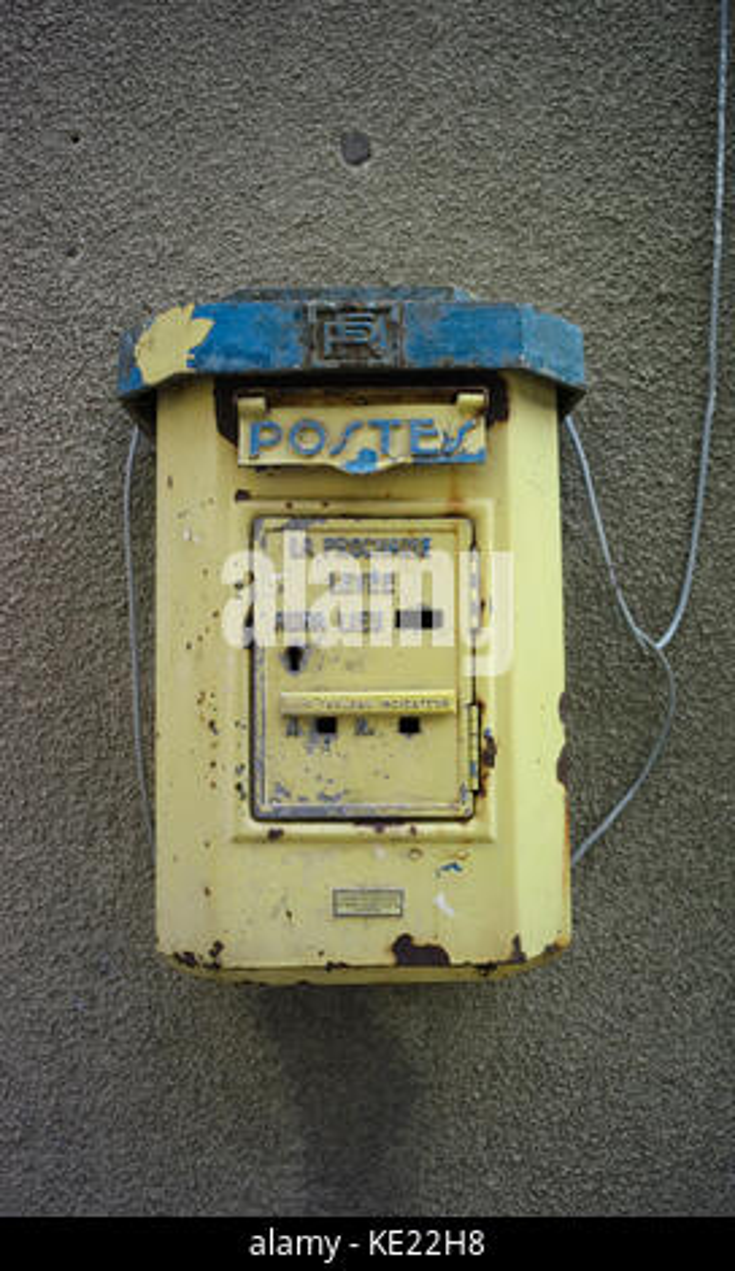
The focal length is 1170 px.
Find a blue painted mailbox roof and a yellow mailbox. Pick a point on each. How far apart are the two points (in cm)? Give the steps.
Blue painted mailbox roof: pixel (347, 336), depth ≈ 80.6 cm
Yellow mailbox: pixel (358, 634), depth ≈ 81.8 cm
Difference in the image plane ≈ 20.5 cm
Depth difference = 81.8 - 80.6 = 1.2 cm
Straight-line distance = sqrt(difference in the image plane^2 + depth difference^2) = sqrt(20.5^2 + 1.2^2) = 20.5 cm
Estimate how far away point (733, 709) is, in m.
1.04
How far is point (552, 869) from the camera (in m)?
0.85
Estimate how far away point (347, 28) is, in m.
1.06
